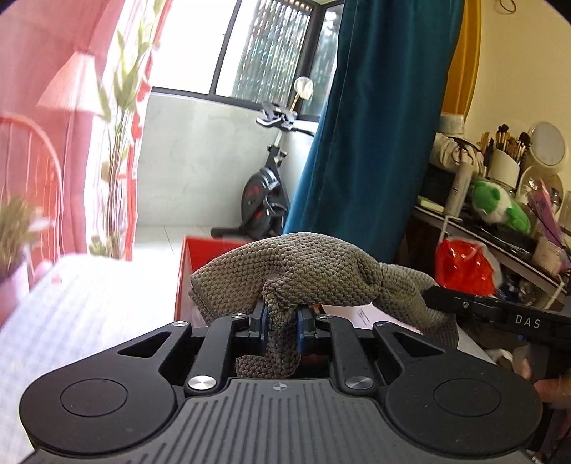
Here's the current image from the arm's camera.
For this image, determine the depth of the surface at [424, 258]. around 91.3 cm
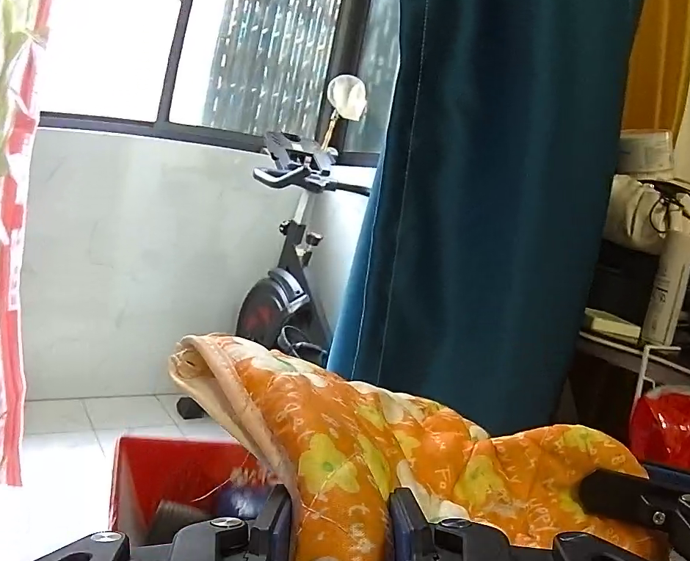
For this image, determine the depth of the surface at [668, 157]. around 77.8 cm
